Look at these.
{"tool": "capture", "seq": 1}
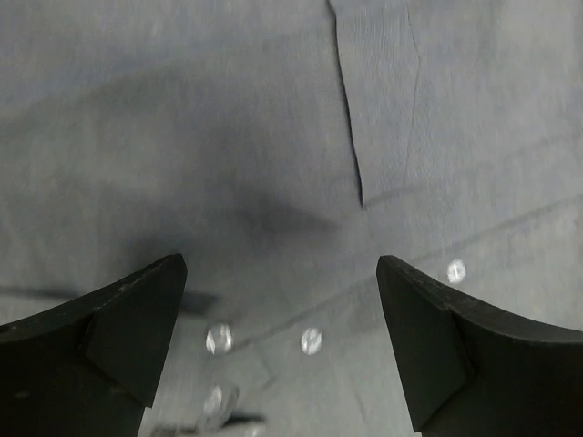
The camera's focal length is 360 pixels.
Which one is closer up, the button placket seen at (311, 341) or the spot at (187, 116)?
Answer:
the spot at (187, 116)
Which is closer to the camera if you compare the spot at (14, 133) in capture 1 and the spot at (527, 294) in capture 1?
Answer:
the spot at (14, 133) in capture 1
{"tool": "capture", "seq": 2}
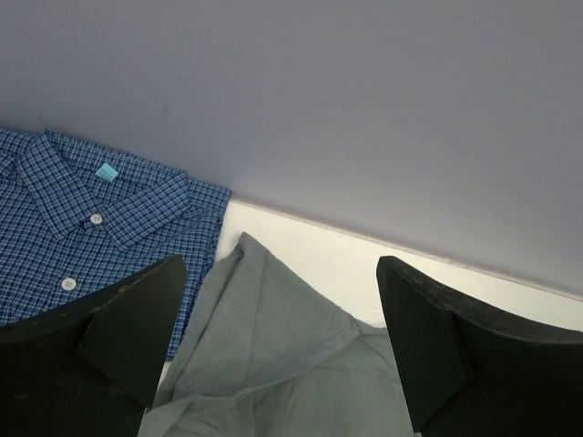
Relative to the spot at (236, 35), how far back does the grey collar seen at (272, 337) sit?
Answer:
about 13.2 centimeters
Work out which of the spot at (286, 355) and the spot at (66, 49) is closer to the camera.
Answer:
the spot at (66, 49)
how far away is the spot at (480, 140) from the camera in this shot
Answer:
about 32.2 centimeters
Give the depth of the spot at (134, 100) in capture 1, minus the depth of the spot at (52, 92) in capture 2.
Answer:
-23.5 centimeters
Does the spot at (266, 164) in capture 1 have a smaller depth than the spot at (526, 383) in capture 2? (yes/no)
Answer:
no
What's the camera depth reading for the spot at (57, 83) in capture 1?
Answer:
about 11.8 centimeters
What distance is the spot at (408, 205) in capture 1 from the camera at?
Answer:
about 17.2 centimeters
